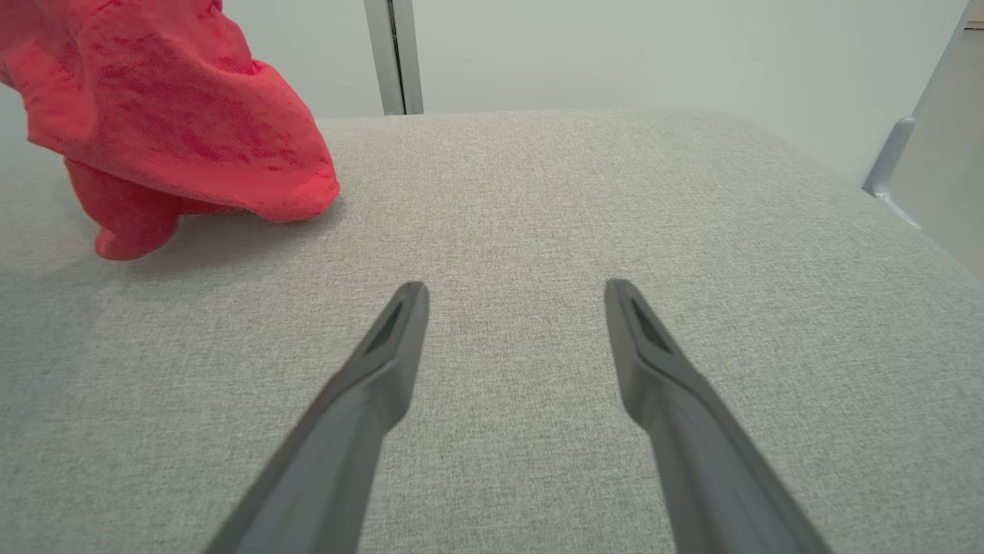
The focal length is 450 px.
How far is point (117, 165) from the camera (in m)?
0.213
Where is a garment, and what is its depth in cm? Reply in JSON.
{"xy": [176, 121], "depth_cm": 22.1}
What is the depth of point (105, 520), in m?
0.170
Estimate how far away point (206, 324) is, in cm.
23.6
